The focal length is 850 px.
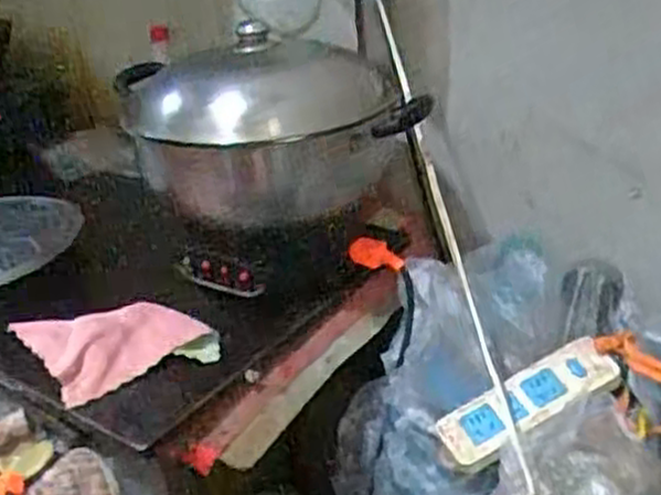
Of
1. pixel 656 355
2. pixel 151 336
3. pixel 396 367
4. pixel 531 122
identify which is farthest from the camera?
pixel 531 122

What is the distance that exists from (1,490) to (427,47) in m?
0.722

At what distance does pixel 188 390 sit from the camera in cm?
89.7

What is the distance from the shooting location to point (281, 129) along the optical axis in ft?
2.954

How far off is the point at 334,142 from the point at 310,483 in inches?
17.47

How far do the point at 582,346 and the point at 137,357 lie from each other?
0.445m

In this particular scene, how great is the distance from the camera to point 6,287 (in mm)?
1012

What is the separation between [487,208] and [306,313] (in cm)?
29.5

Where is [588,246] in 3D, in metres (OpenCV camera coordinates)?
(0.322, -0.001, 1.093)

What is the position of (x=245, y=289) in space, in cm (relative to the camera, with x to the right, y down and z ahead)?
(-10.2, 5.0, 101.4)

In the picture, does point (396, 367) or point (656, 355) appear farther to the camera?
point (396, 367)

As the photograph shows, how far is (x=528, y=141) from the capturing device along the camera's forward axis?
110.5cm

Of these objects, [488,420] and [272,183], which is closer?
[488,420]

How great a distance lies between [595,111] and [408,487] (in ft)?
1.632

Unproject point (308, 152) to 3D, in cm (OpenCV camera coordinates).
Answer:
(-2.4, -10.0, 90.3)

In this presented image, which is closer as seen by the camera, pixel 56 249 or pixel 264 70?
pixel 264 70

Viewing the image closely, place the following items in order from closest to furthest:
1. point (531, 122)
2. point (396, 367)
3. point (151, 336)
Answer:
point (151, 336)
point (396, 367)
point (531, 122)

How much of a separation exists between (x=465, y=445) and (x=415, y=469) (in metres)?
0.096

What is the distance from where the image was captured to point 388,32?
1078 millimetres

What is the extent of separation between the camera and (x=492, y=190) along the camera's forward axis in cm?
112.8

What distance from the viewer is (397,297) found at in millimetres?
1014

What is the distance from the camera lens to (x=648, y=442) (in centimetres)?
77.6

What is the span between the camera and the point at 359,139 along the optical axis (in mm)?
918
